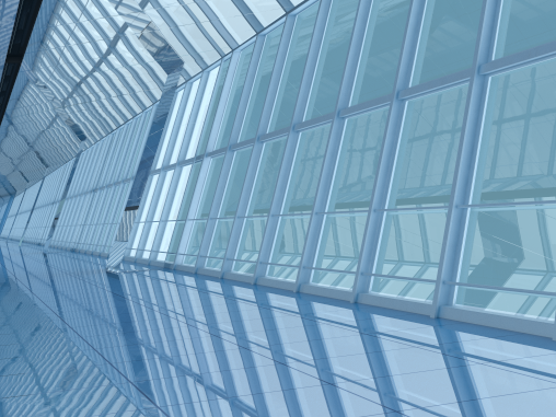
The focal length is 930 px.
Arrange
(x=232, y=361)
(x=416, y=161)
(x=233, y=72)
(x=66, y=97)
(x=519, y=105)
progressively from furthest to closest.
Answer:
(x=519, y=105), (x=416, y=161), (x=66, y=97), (x=233, y=72), (x=232, y=361)

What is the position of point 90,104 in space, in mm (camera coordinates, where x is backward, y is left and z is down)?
(-25822, 5038, -2756)

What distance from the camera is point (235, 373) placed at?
6737 mm

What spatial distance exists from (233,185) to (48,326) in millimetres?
23144

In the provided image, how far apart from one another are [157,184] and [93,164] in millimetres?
19205

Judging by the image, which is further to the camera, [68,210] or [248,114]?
[68,210]

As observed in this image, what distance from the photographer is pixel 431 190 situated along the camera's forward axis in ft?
111

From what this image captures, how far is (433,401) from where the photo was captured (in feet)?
17.6

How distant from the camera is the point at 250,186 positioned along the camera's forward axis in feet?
55.2

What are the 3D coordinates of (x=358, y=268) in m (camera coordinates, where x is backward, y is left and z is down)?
(-10.95, -0.90, 0.62)

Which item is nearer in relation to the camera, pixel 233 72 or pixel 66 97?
pixel 233 72

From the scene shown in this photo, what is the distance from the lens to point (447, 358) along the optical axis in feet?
22.0

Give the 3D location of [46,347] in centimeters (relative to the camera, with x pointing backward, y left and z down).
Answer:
(-890, 194, 108)

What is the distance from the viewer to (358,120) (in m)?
32.6

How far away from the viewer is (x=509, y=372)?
6.00 metres

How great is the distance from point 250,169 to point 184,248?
4.23 metres

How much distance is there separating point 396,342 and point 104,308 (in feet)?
18.5

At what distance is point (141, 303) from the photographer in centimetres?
1269

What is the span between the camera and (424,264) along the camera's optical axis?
1310 inches

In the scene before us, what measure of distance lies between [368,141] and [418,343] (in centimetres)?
2519

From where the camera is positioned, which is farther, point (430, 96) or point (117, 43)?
point (430, 96)

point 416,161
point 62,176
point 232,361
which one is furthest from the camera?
point 62,176

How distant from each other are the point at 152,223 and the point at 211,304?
921cm
